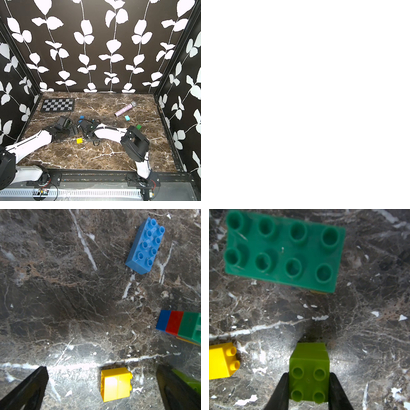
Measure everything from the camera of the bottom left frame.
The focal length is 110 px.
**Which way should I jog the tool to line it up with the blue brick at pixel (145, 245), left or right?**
right

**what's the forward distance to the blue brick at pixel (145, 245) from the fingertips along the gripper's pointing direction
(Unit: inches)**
4.3

